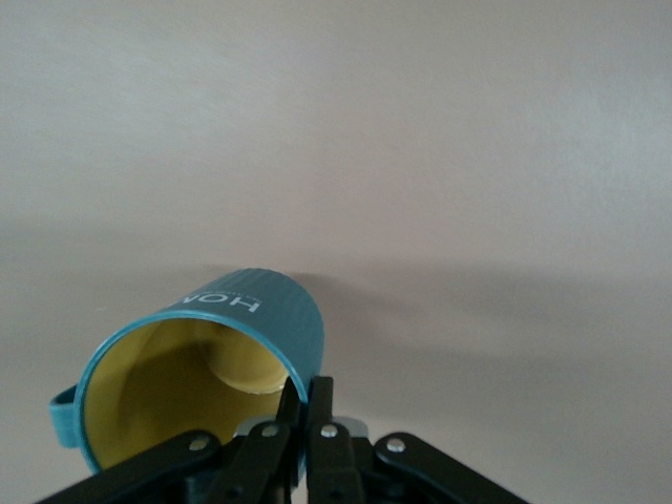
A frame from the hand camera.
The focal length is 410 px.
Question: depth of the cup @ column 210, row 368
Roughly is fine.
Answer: around 22 centimeters

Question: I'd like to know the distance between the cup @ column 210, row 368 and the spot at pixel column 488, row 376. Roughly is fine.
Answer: around 19 centimeters

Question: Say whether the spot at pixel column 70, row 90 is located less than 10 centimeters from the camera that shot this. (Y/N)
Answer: N

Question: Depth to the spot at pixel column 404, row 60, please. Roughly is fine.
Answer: around 25 centimeters

